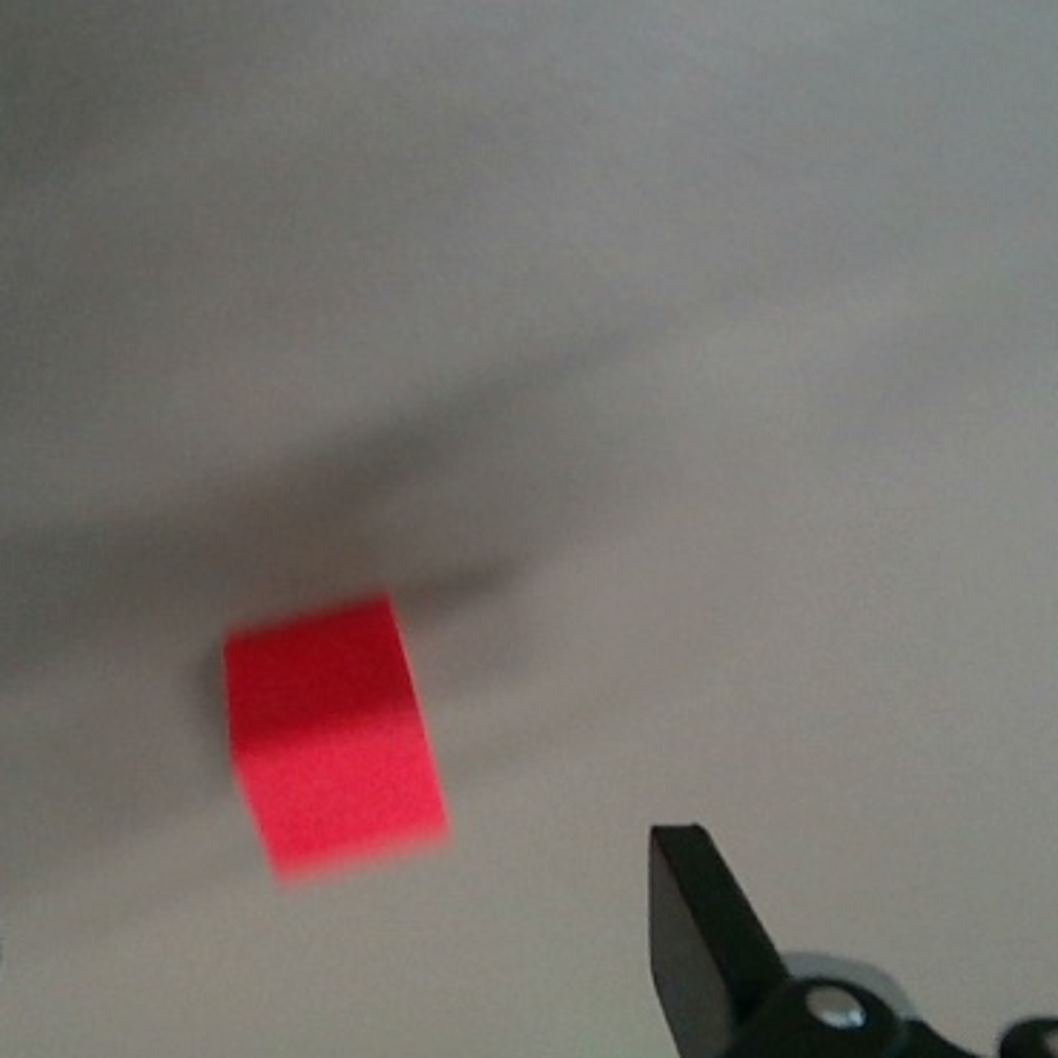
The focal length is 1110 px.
Question: Grasp planning: width of the red cube at (325,732)?
[A] 2.2cm
[B] 3.6cm
[C] 5.6cm
Answer: [B]

Question: What's the distance to the red cube at (325,732) from the camera position?
[A] 20.4cm
[B] 10.3cm
Answer: [A]

